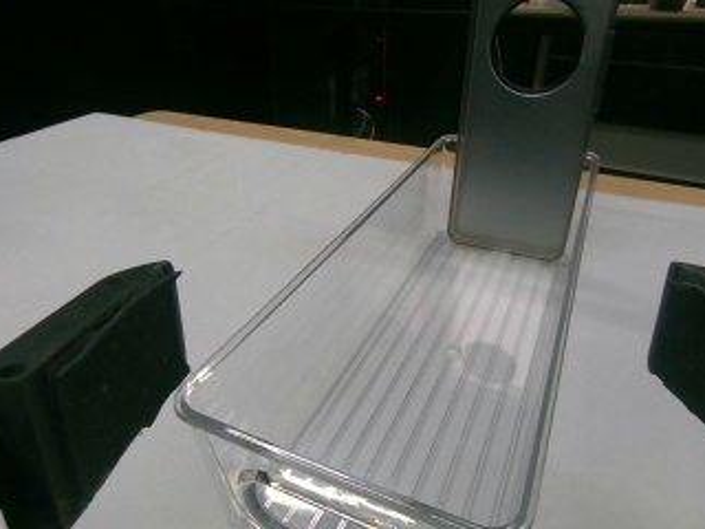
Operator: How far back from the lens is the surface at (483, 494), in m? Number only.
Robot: 0.185
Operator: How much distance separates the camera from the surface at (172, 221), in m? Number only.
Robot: 0.393
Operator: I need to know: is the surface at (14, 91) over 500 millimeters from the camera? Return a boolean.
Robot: True
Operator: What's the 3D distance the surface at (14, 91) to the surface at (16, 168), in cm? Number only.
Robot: 88.9
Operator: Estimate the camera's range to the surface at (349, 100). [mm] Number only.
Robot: 2065
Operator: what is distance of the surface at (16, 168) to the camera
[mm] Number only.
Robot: 504
